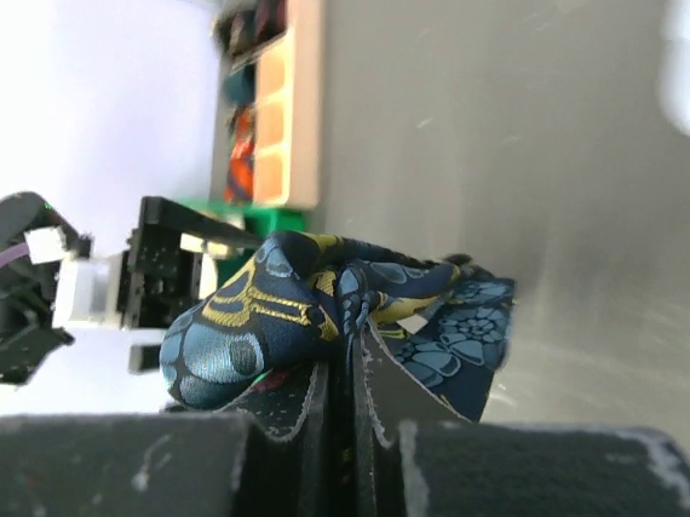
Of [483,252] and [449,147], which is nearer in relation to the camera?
[483,252]

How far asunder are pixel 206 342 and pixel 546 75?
436 mm

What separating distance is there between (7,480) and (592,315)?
1.424 ft

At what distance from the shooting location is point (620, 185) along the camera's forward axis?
384 millimetres

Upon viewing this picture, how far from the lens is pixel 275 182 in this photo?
2.229ft

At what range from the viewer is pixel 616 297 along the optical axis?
1.256 feet

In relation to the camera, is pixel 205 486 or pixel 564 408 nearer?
pixel 205 486

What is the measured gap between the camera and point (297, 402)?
81 mm

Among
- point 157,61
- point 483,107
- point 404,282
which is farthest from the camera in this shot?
point 157,61

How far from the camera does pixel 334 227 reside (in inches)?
25.40

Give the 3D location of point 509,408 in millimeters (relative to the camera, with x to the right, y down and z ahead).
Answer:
(157, 144, 449)

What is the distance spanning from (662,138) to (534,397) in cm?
24.5

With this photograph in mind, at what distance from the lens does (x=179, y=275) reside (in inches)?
16.35

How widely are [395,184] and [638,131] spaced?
263 mm

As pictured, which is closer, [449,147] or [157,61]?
[449,147]

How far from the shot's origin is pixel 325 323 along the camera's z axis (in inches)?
4.29

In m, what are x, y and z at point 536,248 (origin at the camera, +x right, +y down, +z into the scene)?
(0.178, -0.009, 0.436)

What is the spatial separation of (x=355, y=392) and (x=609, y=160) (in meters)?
0.389

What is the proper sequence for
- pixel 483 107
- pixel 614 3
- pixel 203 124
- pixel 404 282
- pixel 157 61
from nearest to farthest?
pixel 404 282 < pixel 614 3 < pixel 483 107 < pixel 157 61 < pixel 203 124

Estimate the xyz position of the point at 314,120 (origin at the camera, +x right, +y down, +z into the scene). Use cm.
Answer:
(-4.4, -19.6, 67.4)

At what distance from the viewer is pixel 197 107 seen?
96.9 cm

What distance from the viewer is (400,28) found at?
0.572 m

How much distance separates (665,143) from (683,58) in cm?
11.2
